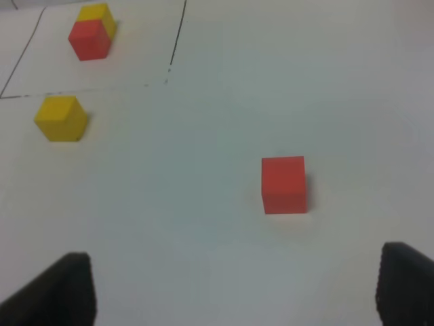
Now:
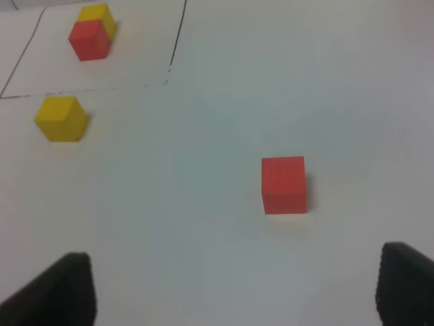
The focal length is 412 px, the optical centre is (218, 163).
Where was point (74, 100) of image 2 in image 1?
[74, 100]
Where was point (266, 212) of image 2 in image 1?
[266, 212]
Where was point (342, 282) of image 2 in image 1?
[342, 282]
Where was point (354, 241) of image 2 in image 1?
[354, 241]
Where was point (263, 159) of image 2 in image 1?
[263, 159]
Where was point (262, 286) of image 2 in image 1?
[262, 286]
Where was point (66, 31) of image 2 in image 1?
[66, 31]
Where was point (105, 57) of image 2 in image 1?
[105, 57]
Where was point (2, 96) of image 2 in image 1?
[2, 96]
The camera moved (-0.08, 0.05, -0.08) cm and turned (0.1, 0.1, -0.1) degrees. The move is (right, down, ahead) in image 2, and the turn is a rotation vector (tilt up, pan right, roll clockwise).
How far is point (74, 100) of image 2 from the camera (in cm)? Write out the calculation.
Match in image 1: (74, 100)
Lens distortion: small
Corrected for the turn = (74, 100) rotated by (-0.1, -0.1, 0.1) degrees = (73, 100)
Disparity in x = 73 - 74 = -1 px, too small to triangulate
Depth ≈ 48.7 cm
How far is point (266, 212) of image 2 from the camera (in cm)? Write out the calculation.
Match in image 1: (266, 212)
Lens distortion: small
Corrected for the turn = (266, 212) rotated by (-0.1, -0.1, 0.1) degrees = (265, 213)
Disparity in x = 265 - 266 = -1 px, too small to triangulate
Depth ≈ 39.5 cm
